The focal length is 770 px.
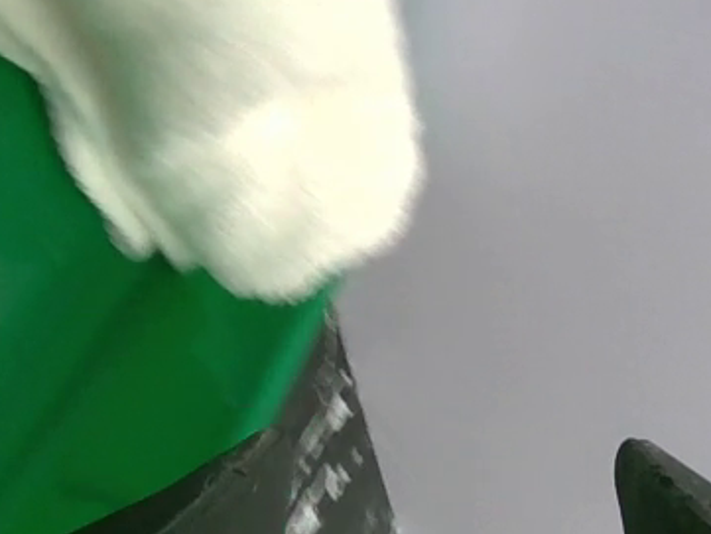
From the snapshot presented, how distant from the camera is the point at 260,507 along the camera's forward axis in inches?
5.11

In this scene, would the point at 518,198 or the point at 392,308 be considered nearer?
the point at 518,198

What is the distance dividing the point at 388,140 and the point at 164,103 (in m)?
0.07

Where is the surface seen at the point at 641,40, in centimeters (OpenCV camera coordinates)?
(9.8, -7.8, 26.2)

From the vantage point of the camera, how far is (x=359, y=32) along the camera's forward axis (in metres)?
0.22

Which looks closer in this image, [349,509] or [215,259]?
[215,259]

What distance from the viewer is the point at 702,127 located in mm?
269

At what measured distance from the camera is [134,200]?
0.24m

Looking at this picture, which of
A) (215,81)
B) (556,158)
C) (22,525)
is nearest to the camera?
(215,81)

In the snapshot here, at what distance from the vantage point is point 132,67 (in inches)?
8.04

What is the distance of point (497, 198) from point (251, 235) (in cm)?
13.5

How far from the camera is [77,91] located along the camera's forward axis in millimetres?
217

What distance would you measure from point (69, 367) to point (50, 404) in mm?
13

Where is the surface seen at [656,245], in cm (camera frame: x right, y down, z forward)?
(12.4, -0.9, 30.6)

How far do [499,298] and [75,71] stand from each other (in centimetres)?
21.6

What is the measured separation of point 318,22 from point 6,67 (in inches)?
3.36

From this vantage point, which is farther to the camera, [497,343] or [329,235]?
[497,343]

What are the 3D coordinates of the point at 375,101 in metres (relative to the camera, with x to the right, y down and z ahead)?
(0.007, -0.049, 0.239)

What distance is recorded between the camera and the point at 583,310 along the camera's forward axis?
1.129ft

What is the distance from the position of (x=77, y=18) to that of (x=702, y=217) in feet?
0.73

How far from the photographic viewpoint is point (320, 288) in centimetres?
27.1

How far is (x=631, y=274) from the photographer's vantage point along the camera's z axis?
320mm

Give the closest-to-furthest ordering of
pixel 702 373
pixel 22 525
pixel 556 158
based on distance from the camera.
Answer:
pixel 22 525 → pixel 556 158 → pixel 702 373
